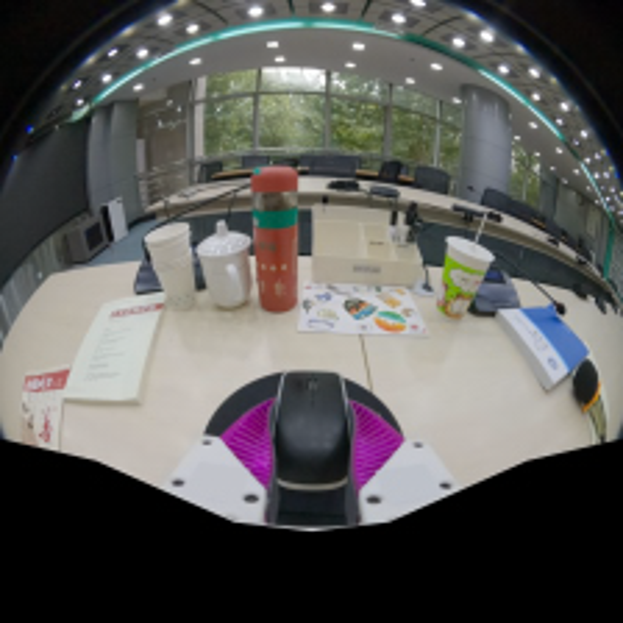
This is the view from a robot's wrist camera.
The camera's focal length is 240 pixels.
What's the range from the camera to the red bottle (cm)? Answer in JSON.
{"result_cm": 28.5}
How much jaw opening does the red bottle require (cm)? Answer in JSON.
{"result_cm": 5.9}
